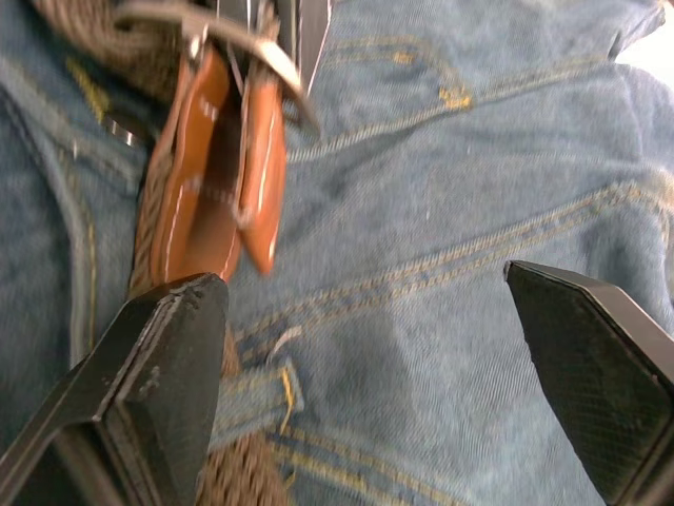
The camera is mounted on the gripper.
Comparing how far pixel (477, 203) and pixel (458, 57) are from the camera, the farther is pixel (458, 57).
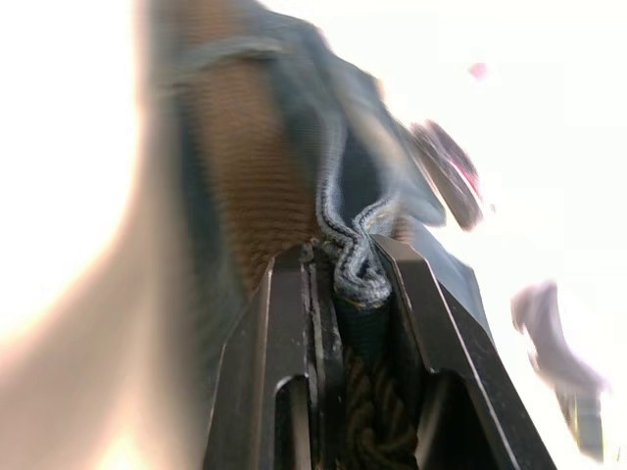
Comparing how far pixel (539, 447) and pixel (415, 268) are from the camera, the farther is pixel (415, 268).
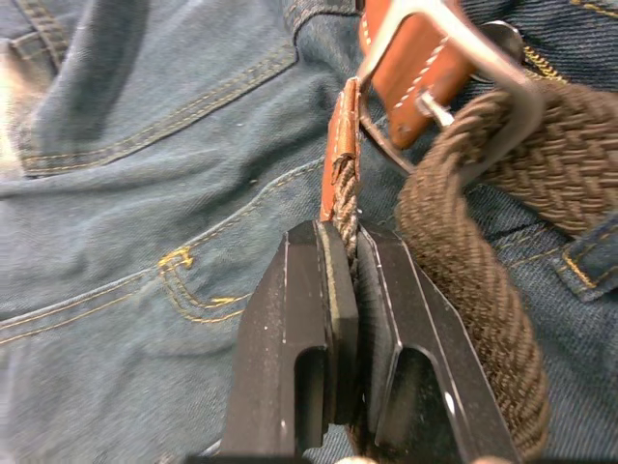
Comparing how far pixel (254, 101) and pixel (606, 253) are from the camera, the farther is pixel (254, 101).
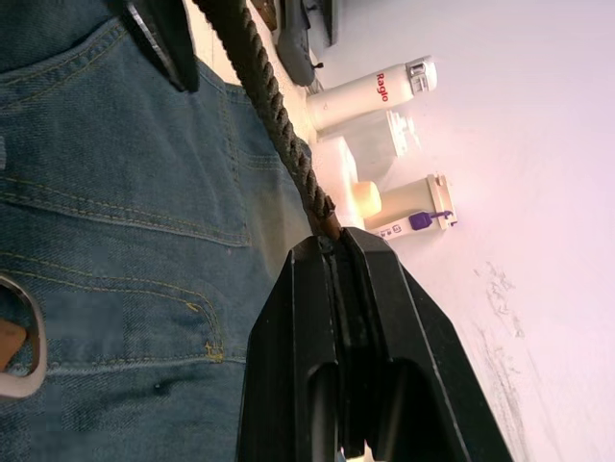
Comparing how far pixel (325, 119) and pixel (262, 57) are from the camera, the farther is pixel (325, 119).
